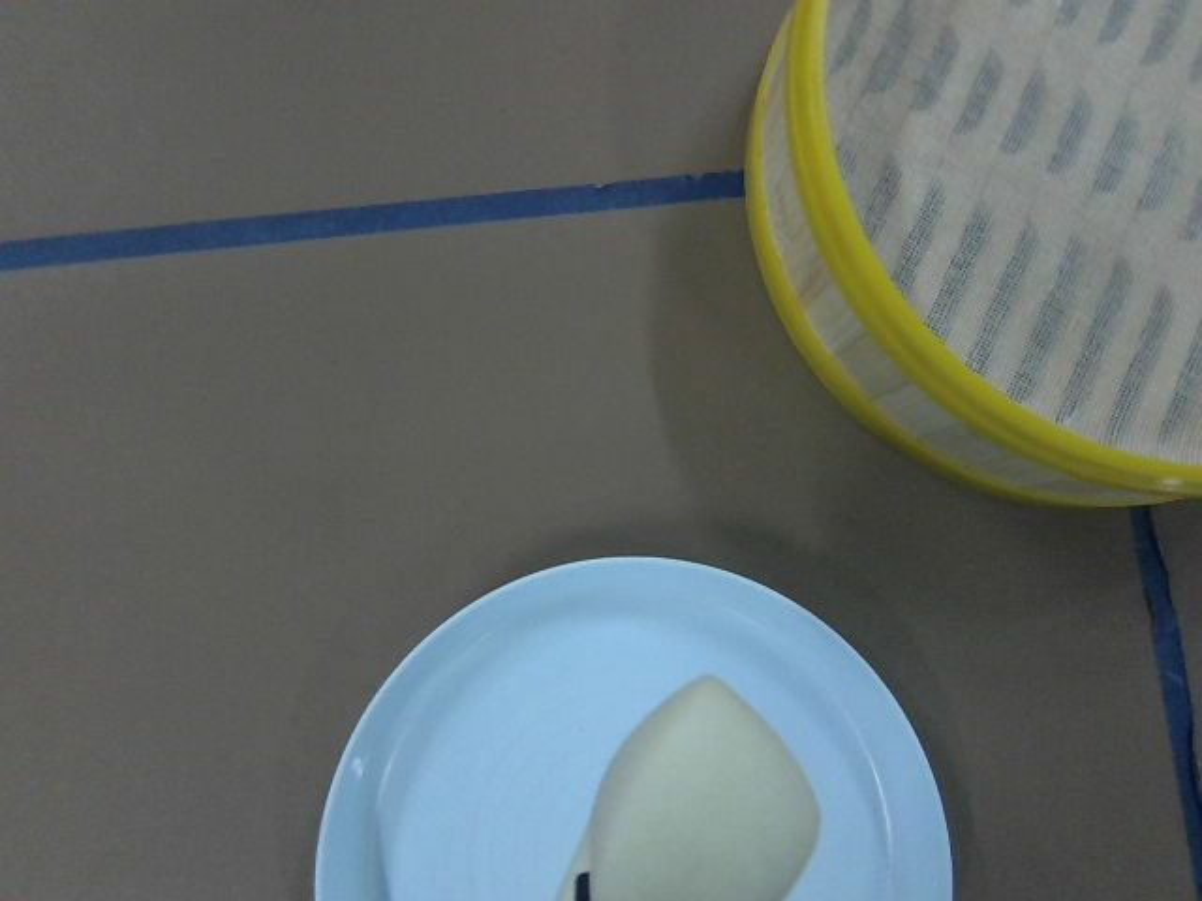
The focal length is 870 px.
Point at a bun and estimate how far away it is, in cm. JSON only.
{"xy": [716, 804], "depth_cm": 15.6}
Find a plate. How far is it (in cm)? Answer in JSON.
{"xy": [470, 772], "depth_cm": 26.3}
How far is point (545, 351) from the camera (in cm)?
29.0
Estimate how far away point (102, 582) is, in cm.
27.3
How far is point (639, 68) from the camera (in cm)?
29.8
